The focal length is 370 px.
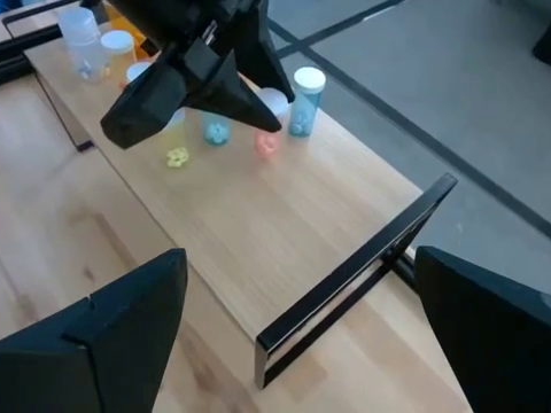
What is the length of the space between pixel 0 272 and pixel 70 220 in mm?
89

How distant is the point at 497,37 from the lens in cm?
220.3

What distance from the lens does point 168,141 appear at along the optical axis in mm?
340

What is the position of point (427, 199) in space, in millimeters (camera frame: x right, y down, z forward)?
(116, -6, 285)

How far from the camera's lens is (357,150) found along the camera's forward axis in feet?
1.149

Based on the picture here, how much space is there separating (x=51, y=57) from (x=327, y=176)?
1.032 ft

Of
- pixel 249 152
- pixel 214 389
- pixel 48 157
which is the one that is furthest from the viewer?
pixel 48 157

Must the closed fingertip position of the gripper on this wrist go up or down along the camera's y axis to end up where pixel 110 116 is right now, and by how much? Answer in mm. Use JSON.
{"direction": "up", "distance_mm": 65}

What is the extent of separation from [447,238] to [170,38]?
1444 millimetres

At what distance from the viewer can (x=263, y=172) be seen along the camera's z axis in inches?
12.91

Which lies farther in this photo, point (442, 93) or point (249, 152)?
point (442, 93)

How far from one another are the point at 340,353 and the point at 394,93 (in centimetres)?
174.5

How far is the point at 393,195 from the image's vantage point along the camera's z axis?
0.324m

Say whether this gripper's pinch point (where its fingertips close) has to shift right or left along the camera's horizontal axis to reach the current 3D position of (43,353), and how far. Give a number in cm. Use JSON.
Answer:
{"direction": "left", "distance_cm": 4.3}

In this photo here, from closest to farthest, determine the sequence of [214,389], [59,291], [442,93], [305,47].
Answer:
[214,389] → [59,291] → [442,93] → [305,47]

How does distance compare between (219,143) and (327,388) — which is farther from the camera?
(327,388)

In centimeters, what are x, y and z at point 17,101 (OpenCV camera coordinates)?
(-38.4, -15.7, 55.0)

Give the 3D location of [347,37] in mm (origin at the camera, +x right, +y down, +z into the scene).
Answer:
(410, -968, 2122)

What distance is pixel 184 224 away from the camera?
0.296m

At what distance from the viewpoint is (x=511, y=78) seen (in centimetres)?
200.4

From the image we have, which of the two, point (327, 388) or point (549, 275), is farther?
point (549, 275)

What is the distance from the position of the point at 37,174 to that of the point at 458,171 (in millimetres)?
1604

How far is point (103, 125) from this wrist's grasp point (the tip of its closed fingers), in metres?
0.158

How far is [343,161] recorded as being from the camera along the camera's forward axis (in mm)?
342

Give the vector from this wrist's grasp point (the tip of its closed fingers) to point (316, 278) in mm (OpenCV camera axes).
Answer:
(20, 36, 169)

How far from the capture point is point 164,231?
292 mm

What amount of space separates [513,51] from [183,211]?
8.230 feet
